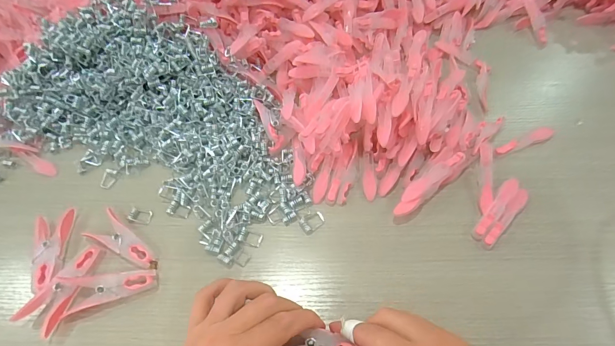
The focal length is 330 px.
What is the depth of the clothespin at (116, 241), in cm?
31.8
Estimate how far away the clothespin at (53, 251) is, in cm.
31.7
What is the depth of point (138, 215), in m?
0.337
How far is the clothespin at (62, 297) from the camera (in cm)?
29.5
